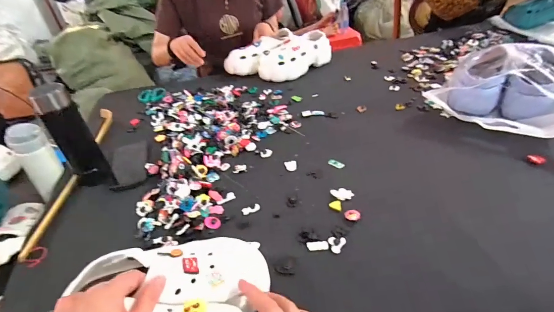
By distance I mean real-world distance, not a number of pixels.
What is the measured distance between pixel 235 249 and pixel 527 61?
27.71 inches

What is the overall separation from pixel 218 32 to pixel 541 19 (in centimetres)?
116.9

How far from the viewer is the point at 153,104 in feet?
2.917

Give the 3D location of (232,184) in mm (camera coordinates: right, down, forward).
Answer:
(-88, 56, 597)

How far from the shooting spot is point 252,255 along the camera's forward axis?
41.2 centimetres

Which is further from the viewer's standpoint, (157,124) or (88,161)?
(157,124)

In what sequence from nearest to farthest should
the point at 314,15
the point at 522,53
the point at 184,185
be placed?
the point at 184,185
the point at 522,53
the point at 314,15

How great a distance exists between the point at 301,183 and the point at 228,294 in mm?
273

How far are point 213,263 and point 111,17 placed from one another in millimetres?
2276

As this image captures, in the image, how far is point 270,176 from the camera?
0.604 metres

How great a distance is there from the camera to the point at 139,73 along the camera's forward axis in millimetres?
2283

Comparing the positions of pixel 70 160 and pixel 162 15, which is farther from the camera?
pixel 162 15

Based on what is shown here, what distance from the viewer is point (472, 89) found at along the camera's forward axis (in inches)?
26.63

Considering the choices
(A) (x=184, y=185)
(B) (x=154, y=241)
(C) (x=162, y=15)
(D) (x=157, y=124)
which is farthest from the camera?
(C) (x=162, y=15)

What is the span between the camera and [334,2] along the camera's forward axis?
2.214 metres

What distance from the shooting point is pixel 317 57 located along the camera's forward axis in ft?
3.150

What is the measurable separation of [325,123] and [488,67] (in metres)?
0.359

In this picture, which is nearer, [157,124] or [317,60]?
[157,124]

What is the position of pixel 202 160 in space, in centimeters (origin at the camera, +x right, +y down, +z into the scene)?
(-16.0, 0.9, 63.6)

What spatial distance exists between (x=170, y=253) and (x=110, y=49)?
7.154 feet

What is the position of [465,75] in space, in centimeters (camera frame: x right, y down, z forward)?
(42.3, -17.9, 67.0)

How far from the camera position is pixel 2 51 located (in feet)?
6.954

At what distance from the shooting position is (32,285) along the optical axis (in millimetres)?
476
